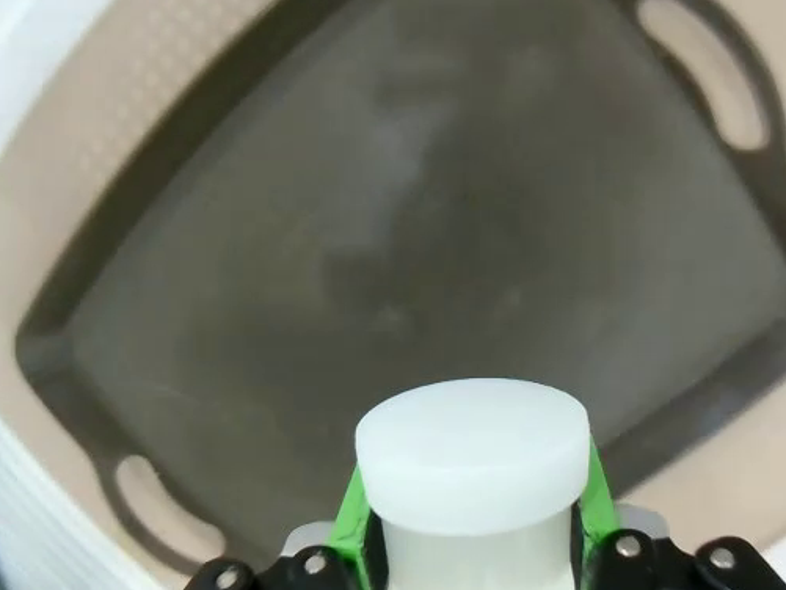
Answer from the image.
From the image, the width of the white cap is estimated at 4.9 centimeters.
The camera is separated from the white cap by 11.0 centimeters.
